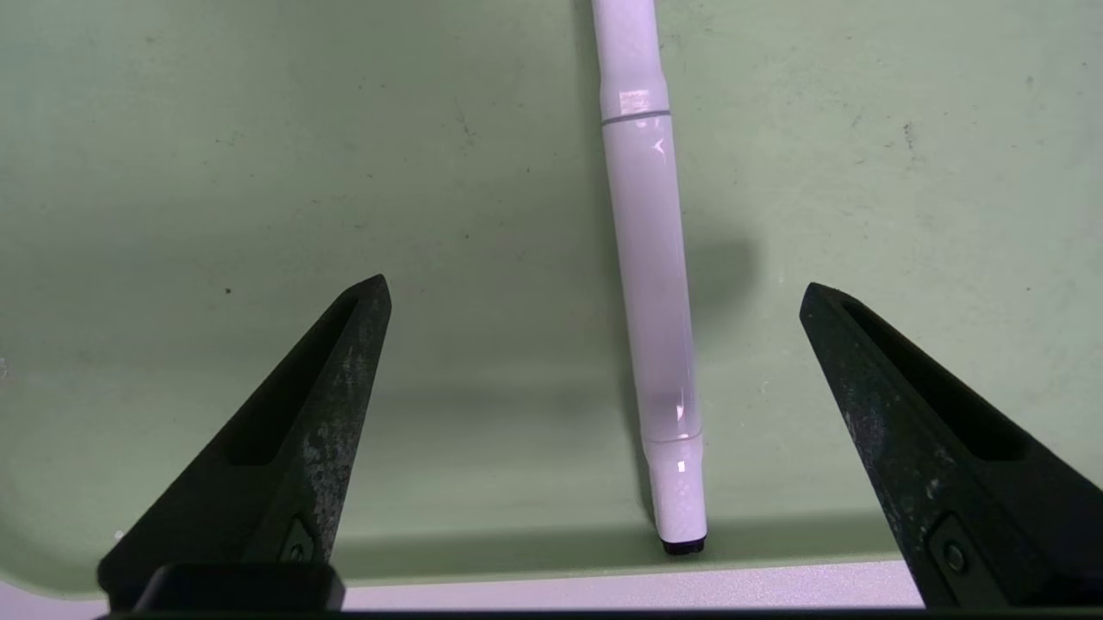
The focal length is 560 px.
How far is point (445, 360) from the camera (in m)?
0.155
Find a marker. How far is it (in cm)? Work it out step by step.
Pixel: (651, 284)
Edges: (621, 278), (686, 272)
Apparent size = √((686 − 621)² + (278 − 272)²) = 65 px
Actual size ≈ 1.6 cm
Distance from the camera = focal length × actual size ÷ apparent size = 560 × 1.6 ÷ 65 = 13.8 cm
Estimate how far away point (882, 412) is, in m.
0.092
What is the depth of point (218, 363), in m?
0.156
